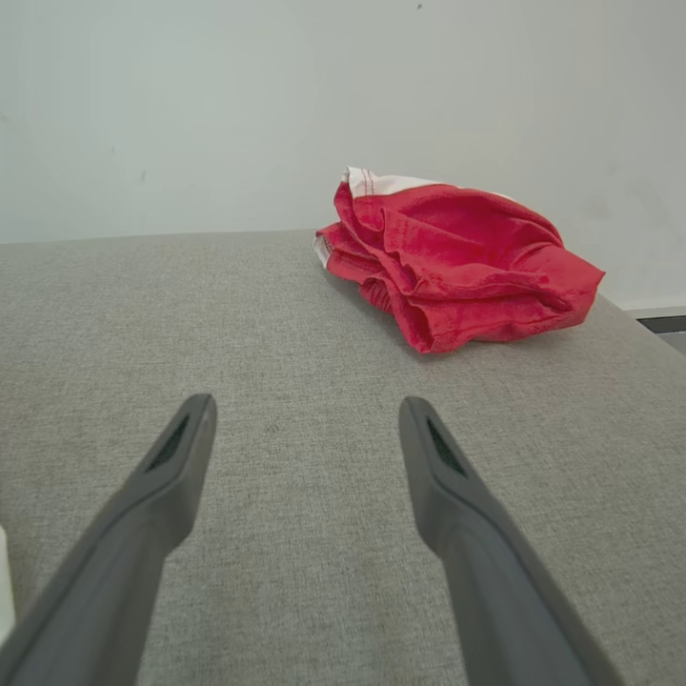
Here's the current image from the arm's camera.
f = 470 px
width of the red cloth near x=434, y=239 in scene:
18.3 cm
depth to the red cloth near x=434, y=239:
31.9 cm
